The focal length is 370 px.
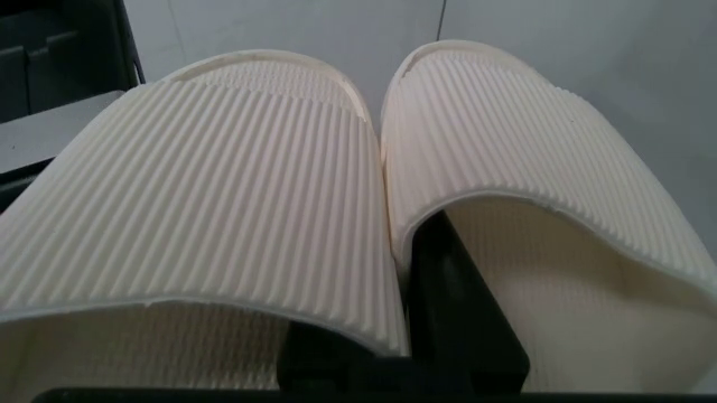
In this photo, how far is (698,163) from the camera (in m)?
0.259

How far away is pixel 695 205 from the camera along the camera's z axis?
0.267 metres
